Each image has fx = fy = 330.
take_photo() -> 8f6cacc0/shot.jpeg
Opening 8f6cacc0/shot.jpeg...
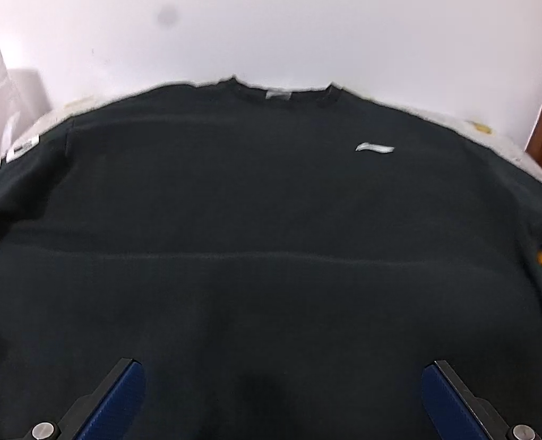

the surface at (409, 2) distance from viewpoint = 41.9 centimetres
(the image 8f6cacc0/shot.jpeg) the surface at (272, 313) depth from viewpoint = 19.7 centimetres
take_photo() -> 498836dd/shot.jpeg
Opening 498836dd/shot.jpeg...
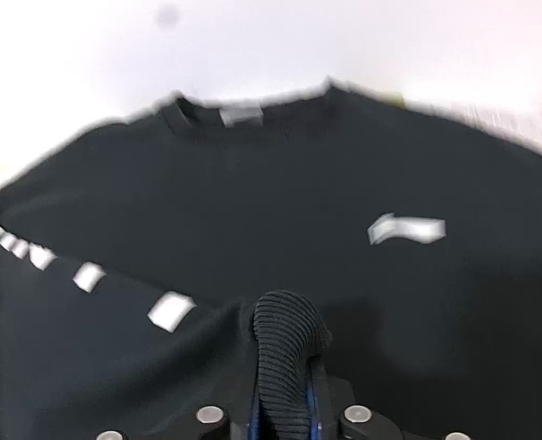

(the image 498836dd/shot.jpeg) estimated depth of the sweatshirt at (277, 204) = 21.5 centimetres
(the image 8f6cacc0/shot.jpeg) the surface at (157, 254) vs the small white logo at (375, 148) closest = the surface at (157, 254)
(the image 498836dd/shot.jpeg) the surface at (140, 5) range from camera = 28.4 centimetres
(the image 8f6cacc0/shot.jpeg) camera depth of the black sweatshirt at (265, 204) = 28.7 centimetres
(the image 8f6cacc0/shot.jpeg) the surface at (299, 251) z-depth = 24.5 centimetres
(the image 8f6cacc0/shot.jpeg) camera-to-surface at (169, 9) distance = 44.8 centimetres
